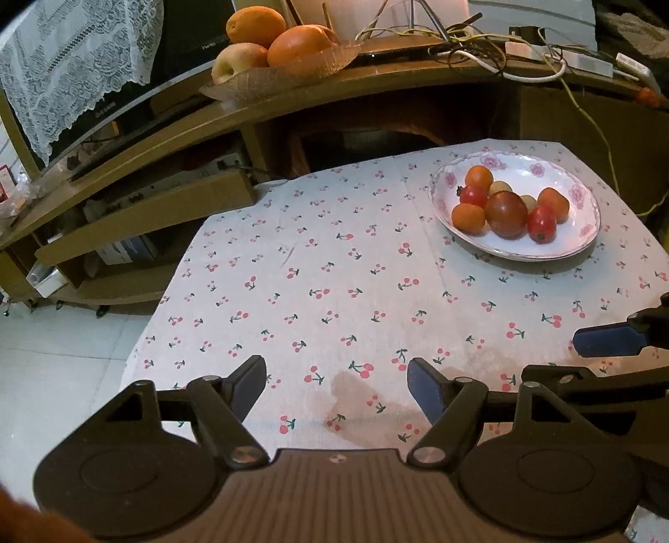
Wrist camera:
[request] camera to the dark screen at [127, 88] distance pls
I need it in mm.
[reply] 447
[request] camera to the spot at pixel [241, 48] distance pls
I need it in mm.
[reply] 292
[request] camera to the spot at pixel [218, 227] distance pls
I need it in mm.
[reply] 395
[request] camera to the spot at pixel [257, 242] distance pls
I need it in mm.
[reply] 345
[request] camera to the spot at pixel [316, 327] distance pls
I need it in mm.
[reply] 250
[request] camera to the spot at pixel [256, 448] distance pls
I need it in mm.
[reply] 62
